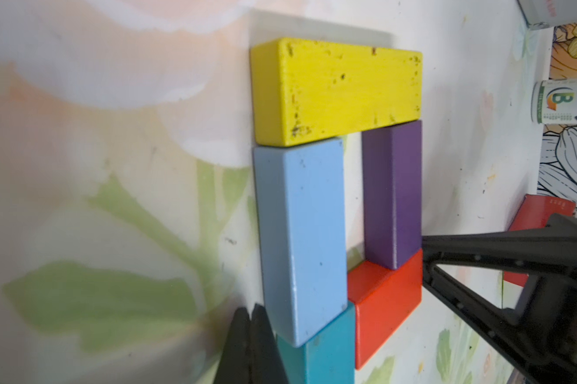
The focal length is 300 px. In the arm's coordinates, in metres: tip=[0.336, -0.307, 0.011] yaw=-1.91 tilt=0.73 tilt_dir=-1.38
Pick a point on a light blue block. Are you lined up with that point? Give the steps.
Light blue block: at (299, 174)
Spot straight below the gripper: (244, 316)
Gap right in the image ≈ 0.012 m
Gap up in the image ≈ 0.047 m
Image right, in the arm's axes = (cos(yaw), sin(yaw)) = (cos(-1.91), sin(-1.91)) = (-0.333, -0.943)
Image up, in the arm's axes = (-sin(yaw), cos(yaw)) = (0.943, -0.333)
Move = gap right × image right + gap up × image up = 0.012 × (-0.333, -0.943) + 0.047 × (0.943, -0.333) = (0.040, -0.027) m
New position = tip + move = (0.336, -0.307) + (0.040, -0.027) = (0.376, -0.334) m
Length of the move = √(0.040² + (-0.027)²) = 0.048 m
Lined up (within 0.02 m)? 0.048 ≥ 0.02, so no
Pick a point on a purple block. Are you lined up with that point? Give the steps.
Purple block: at (392, 145)
Spot straight below the gripper: (244, 316)
Gap right in the image ≈ 0.069 m
Gap up in the image ≈ 0.051 m
Image right, in the arm's axes = (cos(yaw), sin(yaw)) = (cos(-1.91), sin(-1.91)) = (-0.333, -0.943)
Image up, in the arm's axes = (-sin(yaw), cos(yaw)) = (0.943, -0.333)
Move = gap right × image right + gap up × image up = 0.069 × (-0.333, -0.943) + 0.051 × (0.943, -0.333) = (0.025, -0.082) m
New position = tip + move = (0.336, -0.307) + (0.025, -0.082) = (0.361, -0.389) m
Length of the move = √(0.025² + (-0.082)²) = 0.086 m
Lined up (within 0.02 m)? 0.086 ≥ 0.02, so no
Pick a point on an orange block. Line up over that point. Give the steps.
Orange block: at (383, 291)
Spot straight below the gripper: (244, 316)
Gap right in the image ≈ 0.066 m
Gap up in the image ≈ -0.009 m, ignoring height (the point only appears above the landing spot because of the viewpoint)
Image right, in the arm's axes = (cos(yaw), sin(yaw)) = (cos(-1.91), sin(-1.91)) = (-0.333, -0.943)
Image up, in the arm's axes = (-sin(yaw), cos(yaw)) = (0.943, -0.333)
Move = gap right × image right + gap up × image up = 0.066 × (-0.333, -0.943) + (-0.009) × (0.943, -0.333) = (-0.030, -0.059) m
New position = tip + move = (0.336, -0.307) + (-0.030, -0.059) = (0.306, -0.366) m
Length of the move = √((-0.030)² + (-0.059)²) = 0.066 m
Lined up before moving (within 0.02 m)? 0.066 ≥ 0.02, so no
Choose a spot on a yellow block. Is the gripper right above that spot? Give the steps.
Yellow block: at (328, 89)
Spot straight below the gripper: (244, 316)
Gap right in the image ≈ 0.025 m
Gap up in the image ≈ 0.071 m
Image right, in the arm's axes = (cos(yaw), sin(yaw)) = (cos(-1.91), sin(-1.91)) = (-0.333, -0.943)
Image up, in the arm's axes = (-sin(yaw), cos(yaw)) = (0.943, -0.333)
Move = gap right × image right + gap up × image up = 0.025 × (-0.333, -0.943) + 0.071 × (0.943, -0.333) = (0.059, -0.047) m
New position = tip + move = (0.336, -0.307) + (0.059, -0.047) = (0.395, -0.354) m
Length of the move = √(0.059² + (-0.047)²) = 0.075 m
Lined up (within 0.02 m)? 0.075 ≥ 0.02, so no
